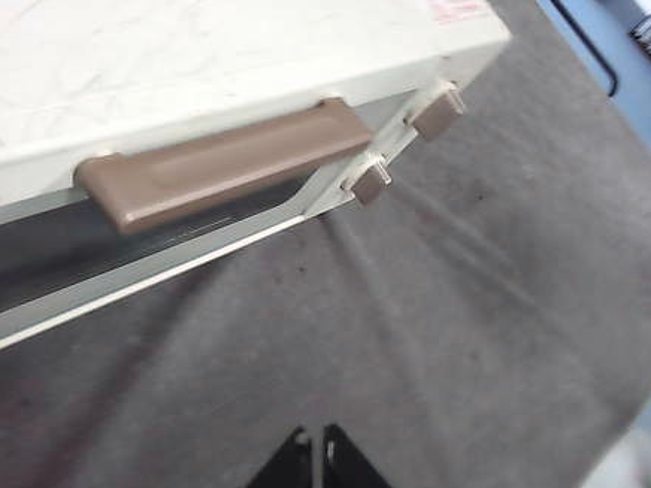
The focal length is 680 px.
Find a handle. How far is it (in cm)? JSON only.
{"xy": [147, 190], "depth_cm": 23.2}
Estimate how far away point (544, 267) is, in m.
0.665
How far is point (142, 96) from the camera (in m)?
0.232
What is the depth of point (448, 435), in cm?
50.6
